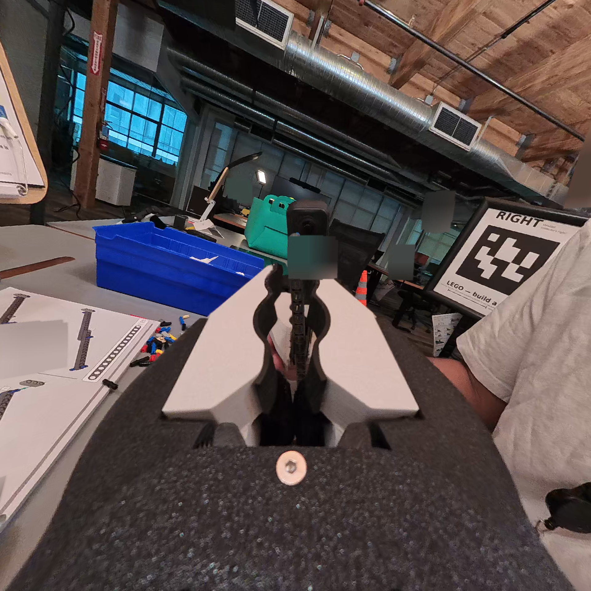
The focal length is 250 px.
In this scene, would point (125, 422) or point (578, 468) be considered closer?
point (125, 422)

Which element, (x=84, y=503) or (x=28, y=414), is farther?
(x=28, y=414)

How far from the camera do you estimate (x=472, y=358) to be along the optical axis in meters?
0.367

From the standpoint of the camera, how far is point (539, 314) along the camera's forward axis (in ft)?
1.014

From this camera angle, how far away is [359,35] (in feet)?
10.705

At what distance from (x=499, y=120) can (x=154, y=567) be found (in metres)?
5.629

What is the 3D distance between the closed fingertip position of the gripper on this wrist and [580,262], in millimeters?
344

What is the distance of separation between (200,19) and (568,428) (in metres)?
4.362

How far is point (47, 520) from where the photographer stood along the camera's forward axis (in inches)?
6.07

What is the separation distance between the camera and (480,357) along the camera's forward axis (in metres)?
0.359

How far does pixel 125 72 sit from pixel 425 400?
6945mm

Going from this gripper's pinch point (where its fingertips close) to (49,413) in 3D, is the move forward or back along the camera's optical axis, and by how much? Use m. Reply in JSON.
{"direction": "forward", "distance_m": 0.056}

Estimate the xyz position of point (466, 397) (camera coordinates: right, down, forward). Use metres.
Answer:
(0.244, 0.145, 0.354)

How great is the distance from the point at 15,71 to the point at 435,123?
581.1 centimetres

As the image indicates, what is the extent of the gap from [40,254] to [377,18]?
428.0 cm

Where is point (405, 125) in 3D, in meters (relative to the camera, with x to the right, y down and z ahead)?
(1.504, -2.335, 3.399)

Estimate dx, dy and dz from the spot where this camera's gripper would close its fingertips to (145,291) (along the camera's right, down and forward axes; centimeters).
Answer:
(-26.7, 0.7, 28.8)

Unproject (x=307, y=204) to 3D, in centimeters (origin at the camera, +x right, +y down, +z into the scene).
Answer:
(1.2, -9.3, 25.4)

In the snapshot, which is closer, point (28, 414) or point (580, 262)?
point (28, 414)

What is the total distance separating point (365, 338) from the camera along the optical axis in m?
0.087

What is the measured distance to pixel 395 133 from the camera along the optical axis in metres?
4.708

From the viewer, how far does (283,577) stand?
3.8 centimetres

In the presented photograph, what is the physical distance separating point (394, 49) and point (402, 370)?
4.792 meters

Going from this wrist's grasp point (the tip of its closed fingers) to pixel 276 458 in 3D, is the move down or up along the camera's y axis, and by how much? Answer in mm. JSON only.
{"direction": "down", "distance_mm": 48}

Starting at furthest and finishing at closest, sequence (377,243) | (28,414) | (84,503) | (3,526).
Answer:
(377,243)
(28,414)
(3,526)
(84,503)

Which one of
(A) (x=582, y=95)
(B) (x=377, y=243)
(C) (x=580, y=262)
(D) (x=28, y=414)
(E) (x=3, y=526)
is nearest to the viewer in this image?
(E) (x=3, y=526)

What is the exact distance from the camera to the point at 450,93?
3.698 metres
